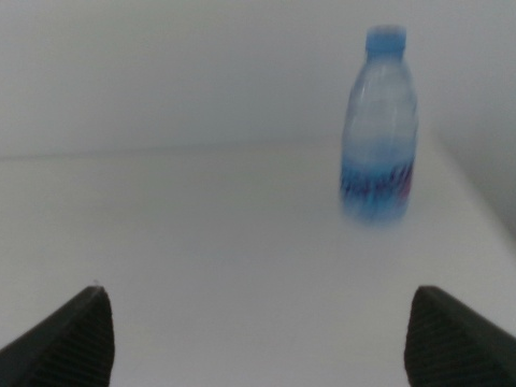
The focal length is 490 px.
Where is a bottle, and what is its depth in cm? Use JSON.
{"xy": [381, 124], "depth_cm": 40.9}
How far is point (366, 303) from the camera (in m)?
0.369
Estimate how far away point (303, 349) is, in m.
0.334
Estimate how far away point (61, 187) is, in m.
0.571
